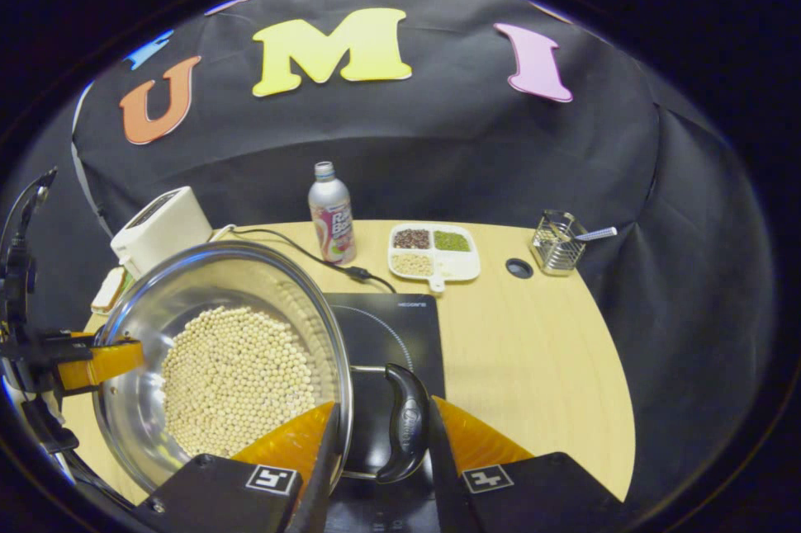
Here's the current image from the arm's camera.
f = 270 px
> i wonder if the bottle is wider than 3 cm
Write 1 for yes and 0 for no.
1
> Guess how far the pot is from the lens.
20.8 cm
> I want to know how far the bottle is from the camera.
37.4 cm
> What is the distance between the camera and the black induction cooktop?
31.2 cm
